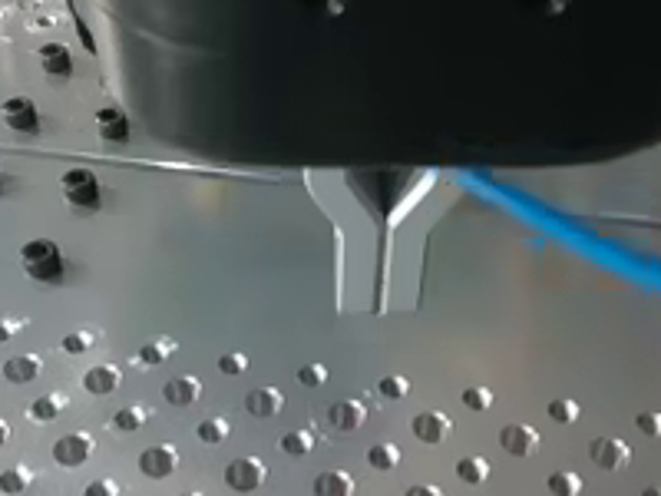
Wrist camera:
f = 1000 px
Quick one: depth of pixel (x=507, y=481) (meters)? 0.224 m
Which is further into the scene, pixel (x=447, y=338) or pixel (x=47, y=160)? Pixel (x=47, y=160)
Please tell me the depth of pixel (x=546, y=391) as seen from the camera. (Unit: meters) 0.242 m
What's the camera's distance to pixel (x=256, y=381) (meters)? 0.243 m
